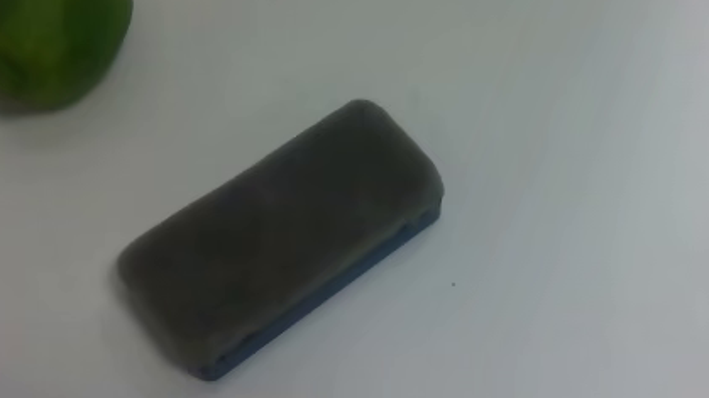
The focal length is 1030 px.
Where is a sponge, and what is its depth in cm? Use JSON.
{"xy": [281, 234], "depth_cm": 31.2}
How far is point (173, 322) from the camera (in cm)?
29.8
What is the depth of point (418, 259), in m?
0.330
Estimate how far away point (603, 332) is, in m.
0.322
